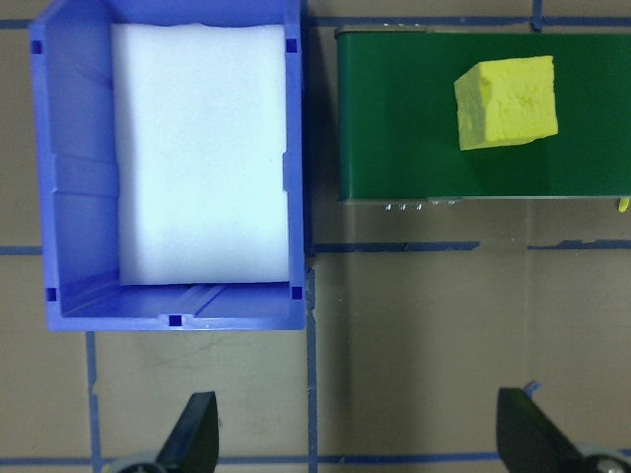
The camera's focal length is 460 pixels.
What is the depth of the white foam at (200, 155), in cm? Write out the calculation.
True size ~ 23.7 cm
Endpoints: (198, 25), (203, 282)
Size in the image = sqrt((203 - 198)**2 + (282 - 25)**2) = 257 px
Distance from the camera = focal length * true size / size in the image = 460 * 23.7 / 257 = 42.4 cm
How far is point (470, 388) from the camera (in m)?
0.491
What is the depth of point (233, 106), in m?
0.430
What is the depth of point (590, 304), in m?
0.476
